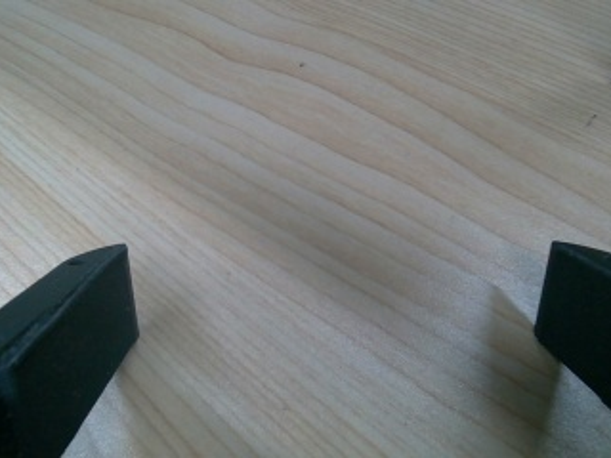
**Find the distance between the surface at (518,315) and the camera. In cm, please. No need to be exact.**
9 centimetres.

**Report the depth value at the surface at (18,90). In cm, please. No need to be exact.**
11 centimetres.

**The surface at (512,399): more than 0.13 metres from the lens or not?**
No.

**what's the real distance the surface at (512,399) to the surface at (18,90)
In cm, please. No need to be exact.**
14 centimetres.

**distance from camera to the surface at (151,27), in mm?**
126 millimetres.

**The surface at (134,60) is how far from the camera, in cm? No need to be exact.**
12 centimetres.

